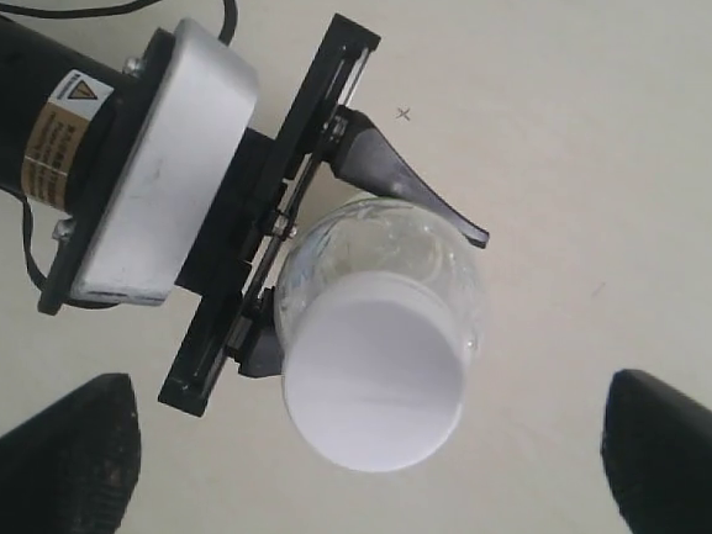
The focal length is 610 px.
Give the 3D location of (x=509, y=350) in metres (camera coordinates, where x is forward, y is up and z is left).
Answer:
(0.350, -0.048, -0.088)

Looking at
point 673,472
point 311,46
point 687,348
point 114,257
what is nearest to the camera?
point 673,472

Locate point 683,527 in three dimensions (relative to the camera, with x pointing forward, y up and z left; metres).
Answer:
(0.093, -0.039, -0.049)

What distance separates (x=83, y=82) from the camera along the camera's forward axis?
21.2 centimetres

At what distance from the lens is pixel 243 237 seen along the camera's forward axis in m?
0.217

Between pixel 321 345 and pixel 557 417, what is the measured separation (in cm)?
25.7

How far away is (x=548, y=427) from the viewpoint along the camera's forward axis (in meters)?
0.347

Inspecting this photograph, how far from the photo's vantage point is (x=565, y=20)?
1.123 feet

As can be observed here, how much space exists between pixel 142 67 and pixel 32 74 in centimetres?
8.1

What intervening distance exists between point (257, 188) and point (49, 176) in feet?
0.231

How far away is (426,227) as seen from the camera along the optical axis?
18.3 centimetres

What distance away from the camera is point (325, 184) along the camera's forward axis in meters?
0.356

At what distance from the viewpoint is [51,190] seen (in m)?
0.216

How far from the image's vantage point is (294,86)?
14.47 inches

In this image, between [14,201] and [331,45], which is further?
[14,201]

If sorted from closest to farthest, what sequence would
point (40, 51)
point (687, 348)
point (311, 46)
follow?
point (40, 51)
point (687, 348)
point (311, 46)

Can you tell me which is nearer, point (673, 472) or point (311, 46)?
point (673, 472)

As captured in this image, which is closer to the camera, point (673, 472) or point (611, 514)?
point (673, 472)

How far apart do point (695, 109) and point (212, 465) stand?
0.347 meters

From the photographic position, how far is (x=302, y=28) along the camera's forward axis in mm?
366

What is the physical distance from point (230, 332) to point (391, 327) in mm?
133

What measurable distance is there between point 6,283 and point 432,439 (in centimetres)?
35.9

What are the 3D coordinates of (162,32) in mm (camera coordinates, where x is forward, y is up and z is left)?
(154, 59, 49)
